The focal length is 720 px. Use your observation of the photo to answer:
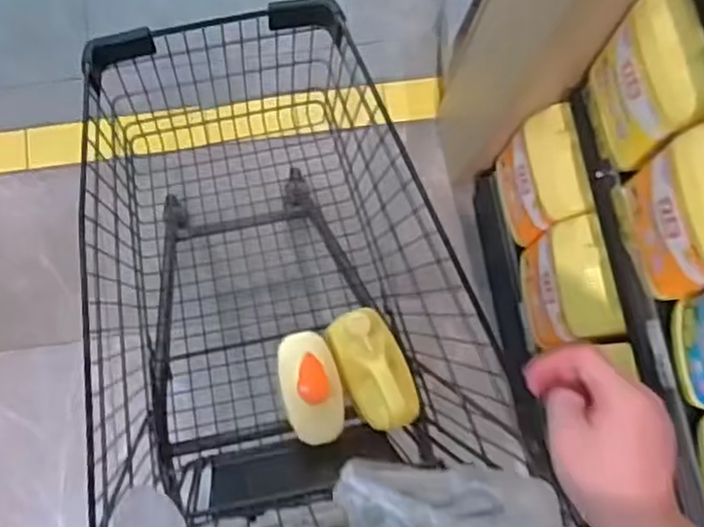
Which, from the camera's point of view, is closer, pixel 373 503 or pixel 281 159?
pixel 373 503

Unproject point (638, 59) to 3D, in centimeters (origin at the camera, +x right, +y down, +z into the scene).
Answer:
(36.1, -26.2, 96.8)

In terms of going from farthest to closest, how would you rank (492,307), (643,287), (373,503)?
(492,307) > (643,287) > (373,503)

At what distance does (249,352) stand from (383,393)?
0.275 m

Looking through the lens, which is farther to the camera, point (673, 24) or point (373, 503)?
point (673, 24)

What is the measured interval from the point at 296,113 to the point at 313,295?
27.7 cm

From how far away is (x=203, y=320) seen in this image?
40.94 inches

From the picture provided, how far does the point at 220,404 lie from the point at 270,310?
154 millimetres

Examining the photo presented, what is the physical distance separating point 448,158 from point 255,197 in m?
0.600

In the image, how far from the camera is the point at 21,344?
1384mm

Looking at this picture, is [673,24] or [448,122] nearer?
[673,24]

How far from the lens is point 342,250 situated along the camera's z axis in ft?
3.569

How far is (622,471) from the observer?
47.9cm

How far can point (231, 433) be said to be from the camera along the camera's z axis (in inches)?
40.12

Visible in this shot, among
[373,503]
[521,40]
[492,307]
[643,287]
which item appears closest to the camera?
[373,503]

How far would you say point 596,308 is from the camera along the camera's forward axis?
3.743 ft

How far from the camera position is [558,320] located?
1.215 meters

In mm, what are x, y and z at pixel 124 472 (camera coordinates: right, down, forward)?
(-254, 232, 772)

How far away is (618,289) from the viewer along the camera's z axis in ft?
3.588

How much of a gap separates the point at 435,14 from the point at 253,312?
85.4 cm

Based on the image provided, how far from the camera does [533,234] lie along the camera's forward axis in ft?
4.365

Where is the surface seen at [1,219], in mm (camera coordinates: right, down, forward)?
(-730, -92, 1417)

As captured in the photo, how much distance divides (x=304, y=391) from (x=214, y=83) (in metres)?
0.450
